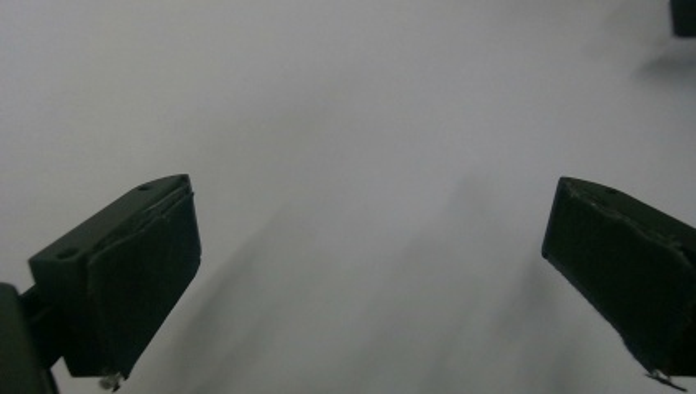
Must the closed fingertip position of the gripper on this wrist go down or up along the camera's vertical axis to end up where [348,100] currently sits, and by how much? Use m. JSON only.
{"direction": "up", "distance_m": 0.042}

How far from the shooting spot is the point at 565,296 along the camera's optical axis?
0.11 meters

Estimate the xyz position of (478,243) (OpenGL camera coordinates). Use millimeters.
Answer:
(44, -16, -121)

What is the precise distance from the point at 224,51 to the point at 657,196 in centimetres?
18.4

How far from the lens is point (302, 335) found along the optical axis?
0.348ft

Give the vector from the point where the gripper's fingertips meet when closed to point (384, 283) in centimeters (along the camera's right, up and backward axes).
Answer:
(0.2, -2.6, -0.2)

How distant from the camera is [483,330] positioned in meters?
0.11

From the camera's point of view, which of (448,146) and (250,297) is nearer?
(250,297)

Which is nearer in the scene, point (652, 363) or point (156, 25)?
point (652, 363)

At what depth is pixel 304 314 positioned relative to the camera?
0.11 metres

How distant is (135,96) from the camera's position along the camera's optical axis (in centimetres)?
14.6

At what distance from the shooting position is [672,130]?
0.15m

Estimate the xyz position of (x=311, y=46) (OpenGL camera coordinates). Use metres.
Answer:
(-0.017, 0.068, -0.161)

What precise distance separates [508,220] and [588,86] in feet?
0.27

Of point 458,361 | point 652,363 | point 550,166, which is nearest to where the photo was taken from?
point 652,363

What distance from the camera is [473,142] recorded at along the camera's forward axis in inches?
5.52

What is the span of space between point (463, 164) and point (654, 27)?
13.7cm

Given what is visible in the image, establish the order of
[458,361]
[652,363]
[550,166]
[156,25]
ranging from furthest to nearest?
[156,25]
[550,166]
[458,361]
[652,363]

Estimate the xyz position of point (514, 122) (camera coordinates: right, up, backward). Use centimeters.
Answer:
(6.8, 3.1, -14.5)

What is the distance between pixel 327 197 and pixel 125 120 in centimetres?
8.7

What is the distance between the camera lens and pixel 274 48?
0.524 feet

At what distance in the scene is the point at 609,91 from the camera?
0.15 meters

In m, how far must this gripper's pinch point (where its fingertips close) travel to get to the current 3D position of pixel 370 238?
0.01

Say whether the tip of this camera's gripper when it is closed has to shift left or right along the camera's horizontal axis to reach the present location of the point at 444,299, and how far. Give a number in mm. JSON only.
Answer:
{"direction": "right", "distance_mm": 20}

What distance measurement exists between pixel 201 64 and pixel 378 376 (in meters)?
0.14

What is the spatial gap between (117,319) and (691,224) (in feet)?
0.58
